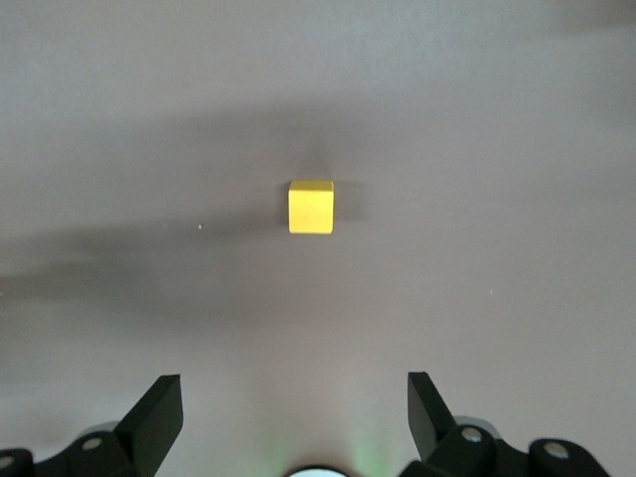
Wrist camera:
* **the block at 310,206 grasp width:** 5 cm
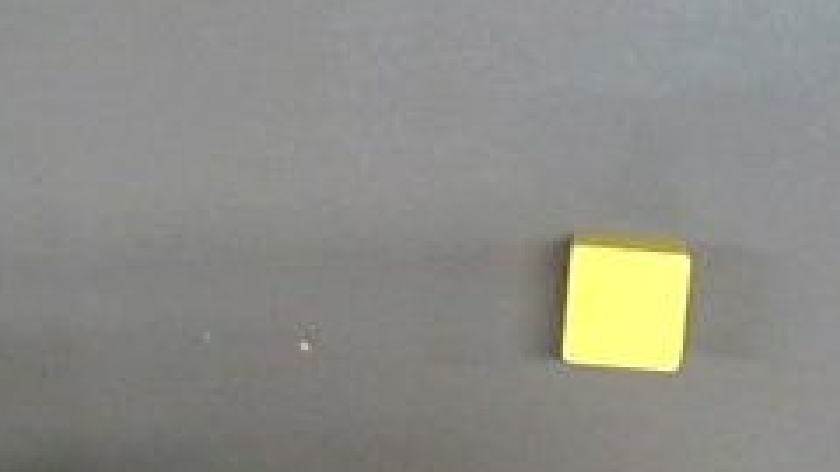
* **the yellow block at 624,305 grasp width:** 5 cm
